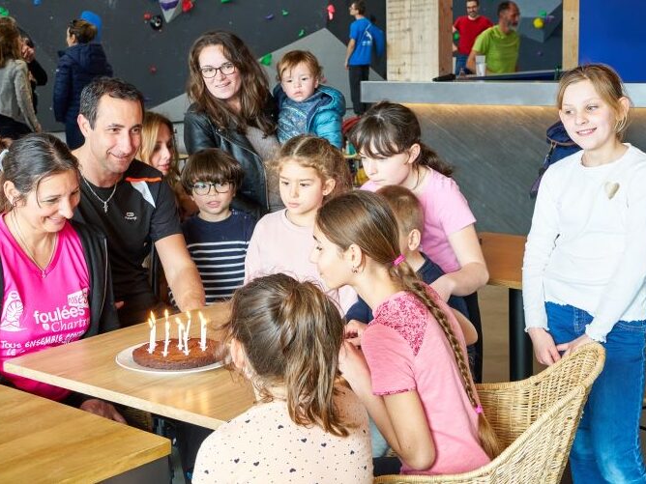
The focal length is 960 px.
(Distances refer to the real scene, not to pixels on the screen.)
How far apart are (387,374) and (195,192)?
1.71 metres

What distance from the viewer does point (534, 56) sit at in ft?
45.9

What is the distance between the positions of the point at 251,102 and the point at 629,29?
16.6ft

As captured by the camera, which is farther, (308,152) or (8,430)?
(308,152)

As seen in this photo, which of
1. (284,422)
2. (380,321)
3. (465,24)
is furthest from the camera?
(465,24)

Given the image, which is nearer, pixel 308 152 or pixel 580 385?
pixel 580 385

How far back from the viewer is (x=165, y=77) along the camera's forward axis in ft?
43.2

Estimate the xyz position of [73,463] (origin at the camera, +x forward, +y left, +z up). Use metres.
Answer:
(1.74, 0.45, -0.40)

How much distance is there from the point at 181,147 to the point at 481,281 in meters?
9.89

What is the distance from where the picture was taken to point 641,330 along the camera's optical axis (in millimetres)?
2717

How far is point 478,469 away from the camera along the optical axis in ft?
5.92

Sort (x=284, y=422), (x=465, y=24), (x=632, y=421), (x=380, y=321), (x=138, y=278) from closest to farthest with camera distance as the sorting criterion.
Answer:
(x=284, y=422) < (x=380, y=321) < (x=632, y=421) < (x=138, y=278) < (x=465, y=24)

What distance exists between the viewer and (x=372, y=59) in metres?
13.3

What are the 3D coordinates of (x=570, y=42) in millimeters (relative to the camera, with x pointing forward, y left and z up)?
(7229, -1844, 1487)

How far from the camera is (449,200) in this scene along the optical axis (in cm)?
308

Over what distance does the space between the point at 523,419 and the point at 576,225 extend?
743mm

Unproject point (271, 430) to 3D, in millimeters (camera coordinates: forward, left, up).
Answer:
(1665, 89, -326)

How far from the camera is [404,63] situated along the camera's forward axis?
6.56 metres

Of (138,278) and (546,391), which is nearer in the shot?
(546,391)

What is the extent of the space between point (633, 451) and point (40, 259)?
1749 millimetres

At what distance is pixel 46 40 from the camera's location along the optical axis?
40.2 feet

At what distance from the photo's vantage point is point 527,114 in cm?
617

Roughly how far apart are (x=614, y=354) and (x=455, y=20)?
11.3 metres
